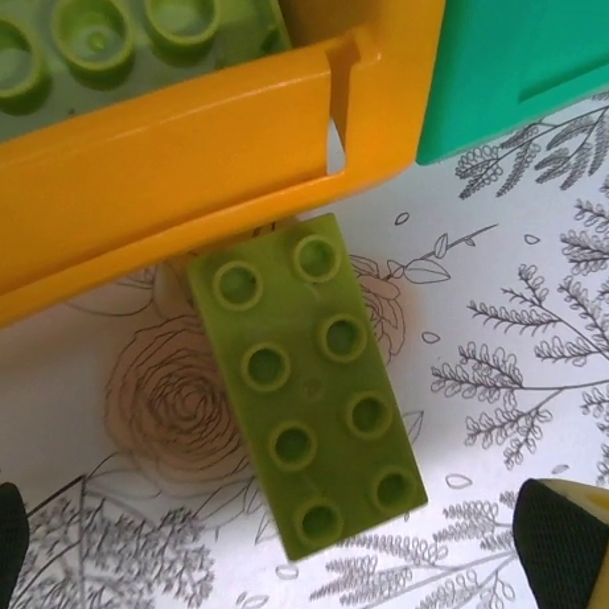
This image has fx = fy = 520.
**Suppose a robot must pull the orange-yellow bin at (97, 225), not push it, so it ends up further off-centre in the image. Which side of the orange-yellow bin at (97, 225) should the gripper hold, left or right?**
Left

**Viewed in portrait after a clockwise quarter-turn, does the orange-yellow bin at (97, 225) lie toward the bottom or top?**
Top

